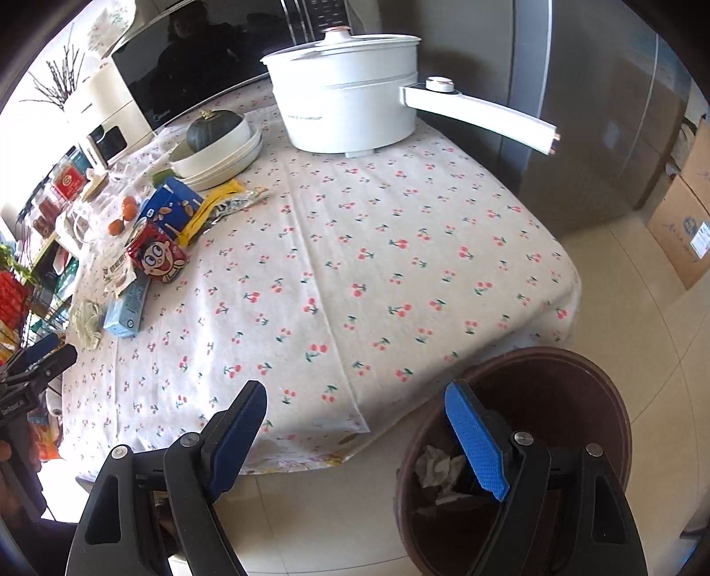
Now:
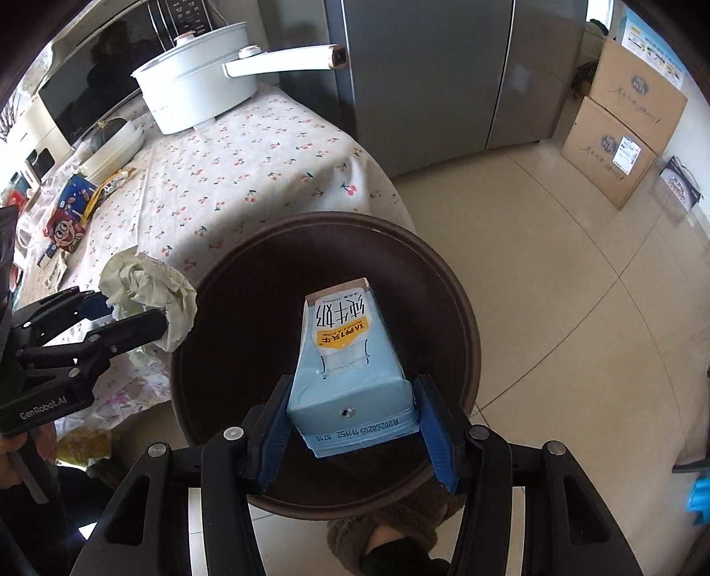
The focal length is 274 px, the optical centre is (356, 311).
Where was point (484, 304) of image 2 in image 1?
hidden
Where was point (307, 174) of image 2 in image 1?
[547, 302]
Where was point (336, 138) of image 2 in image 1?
[558, 253]
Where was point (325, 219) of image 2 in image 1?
[555, 355]
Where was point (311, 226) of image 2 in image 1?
[542, 359]
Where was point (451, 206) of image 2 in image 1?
hidden
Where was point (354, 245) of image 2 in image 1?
[563, 376]
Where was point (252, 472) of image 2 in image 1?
on the gripper
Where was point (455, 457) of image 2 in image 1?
on the gripper
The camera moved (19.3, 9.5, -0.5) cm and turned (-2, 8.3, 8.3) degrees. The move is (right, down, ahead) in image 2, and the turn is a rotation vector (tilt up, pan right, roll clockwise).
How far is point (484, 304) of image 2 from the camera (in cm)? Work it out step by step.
Same point in image 1: hidden, so can't triangulate
Depth ≈ 49.8 cm
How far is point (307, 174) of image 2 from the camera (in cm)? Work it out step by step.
Same point in image 1: (547, 302)
Lens distortion: too large to triangulate
Depth ≈ 24.1 cm
